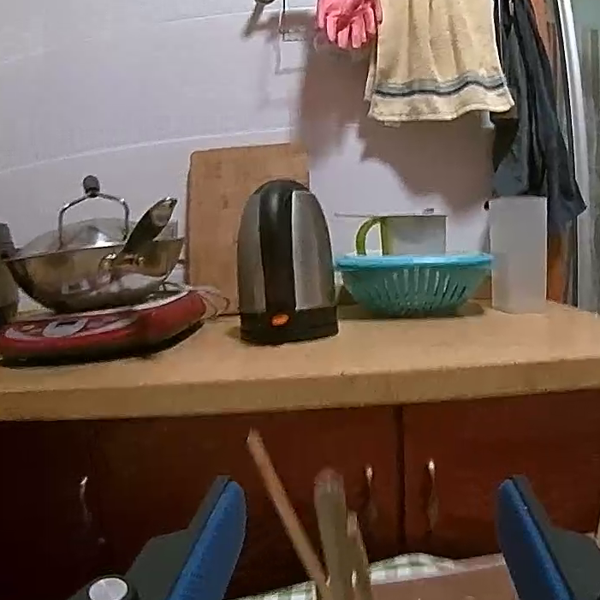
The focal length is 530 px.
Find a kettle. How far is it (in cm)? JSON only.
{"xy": [284, 234], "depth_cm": 69.9}
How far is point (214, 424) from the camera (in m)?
0.59
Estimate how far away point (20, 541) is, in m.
0.60
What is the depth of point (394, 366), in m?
0.60
